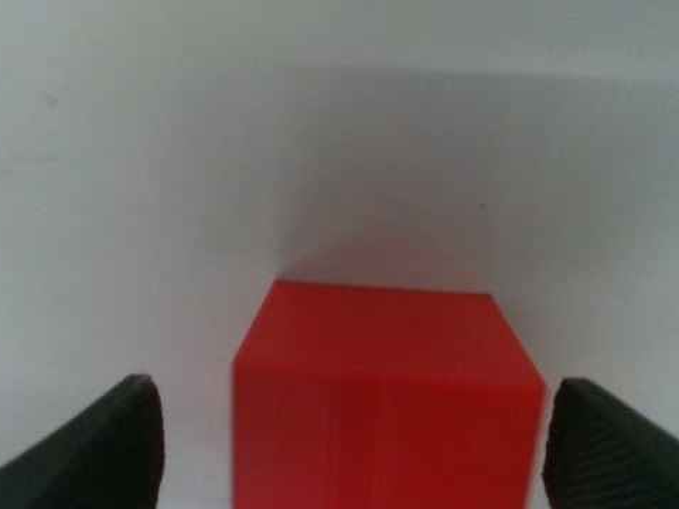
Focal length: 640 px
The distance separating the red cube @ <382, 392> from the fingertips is 10 mm.
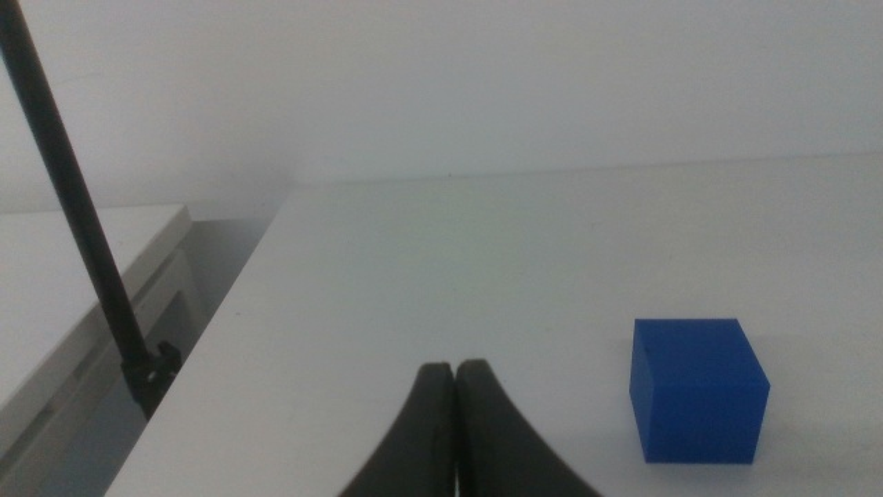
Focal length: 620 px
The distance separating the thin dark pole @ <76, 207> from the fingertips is 376 mm.
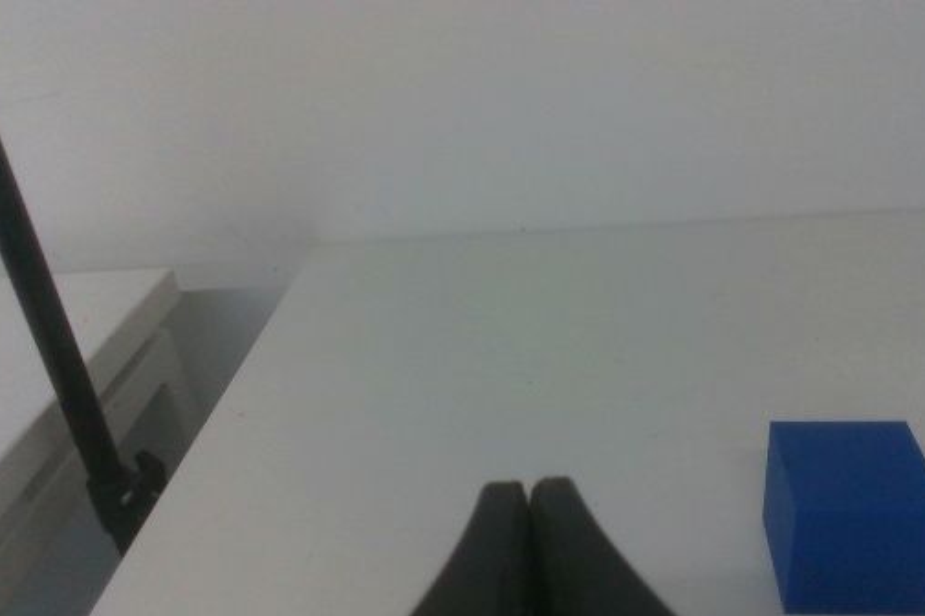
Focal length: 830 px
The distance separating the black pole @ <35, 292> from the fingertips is 376 mm.
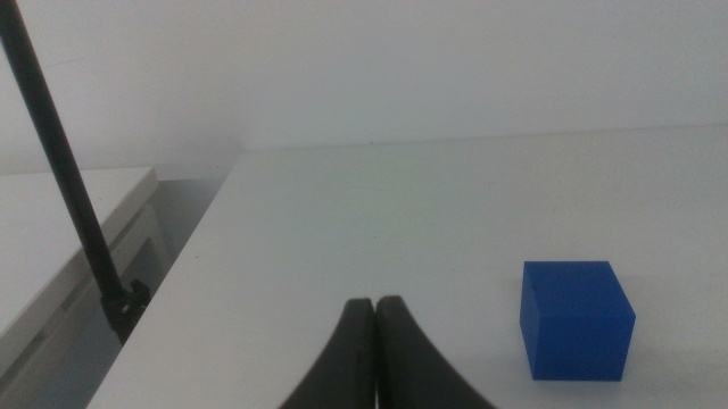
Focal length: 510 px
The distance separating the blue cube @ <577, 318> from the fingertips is 198 mm.
